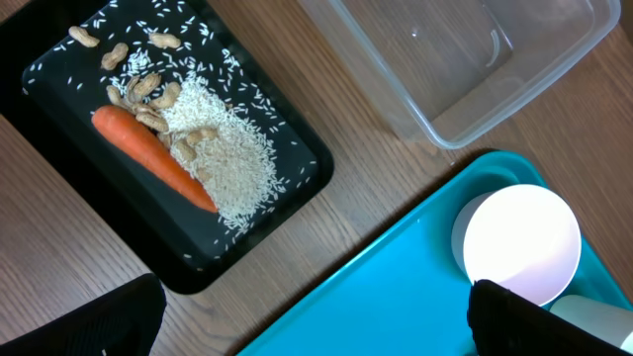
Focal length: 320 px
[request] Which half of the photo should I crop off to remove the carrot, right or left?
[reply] left
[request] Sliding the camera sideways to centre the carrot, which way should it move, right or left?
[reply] left
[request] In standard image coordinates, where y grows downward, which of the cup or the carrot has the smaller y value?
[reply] the carrot
